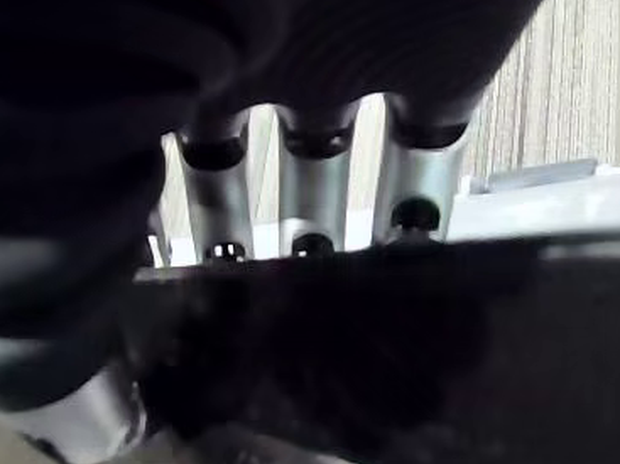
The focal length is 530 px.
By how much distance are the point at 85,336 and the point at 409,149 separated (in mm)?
87

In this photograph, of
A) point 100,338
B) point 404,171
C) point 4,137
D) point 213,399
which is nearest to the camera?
point 4,137

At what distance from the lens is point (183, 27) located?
0.06 m

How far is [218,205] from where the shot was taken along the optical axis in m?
0.17

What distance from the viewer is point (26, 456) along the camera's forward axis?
0.11m

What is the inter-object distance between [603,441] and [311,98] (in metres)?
0.07

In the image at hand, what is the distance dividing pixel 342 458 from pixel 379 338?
25mm

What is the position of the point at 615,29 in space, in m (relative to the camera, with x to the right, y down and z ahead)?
(0.354, -0.234, 0.767)

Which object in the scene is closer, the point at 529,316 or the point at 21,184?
the point at 21,184

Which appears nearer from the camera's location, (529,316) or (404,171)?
(529,316)

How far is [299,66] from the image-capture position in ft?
0.30

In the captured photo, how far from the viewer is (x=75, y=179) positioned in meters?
0.06

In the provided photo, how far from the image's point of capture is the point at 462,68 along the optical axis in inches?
4.02

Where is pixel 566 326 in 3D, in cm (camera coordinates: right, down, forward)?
(4.2, 1.6, 9.8)

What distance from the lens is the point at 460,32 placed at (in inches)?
3.67

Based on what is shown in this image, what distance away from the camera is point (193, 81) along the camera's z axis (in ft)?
0.21

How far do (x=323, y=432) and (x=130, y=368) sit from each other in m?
0.04

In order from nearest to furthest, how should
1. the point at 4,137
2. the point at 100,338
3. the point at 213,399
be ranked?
the point at 4,137 → the point at 100,338 → the point at 213,399

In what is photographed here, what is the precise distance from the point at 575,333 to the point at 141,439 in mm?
84

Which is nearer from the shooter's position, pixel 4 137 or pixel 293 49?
pixel 4 137

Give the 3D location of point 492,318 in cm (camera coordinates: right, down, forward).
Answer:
(3.2, 1.6, 10.3)

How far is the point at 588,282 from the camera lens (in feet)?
0.33

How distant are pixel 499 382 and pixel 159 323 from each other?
0.07 meters
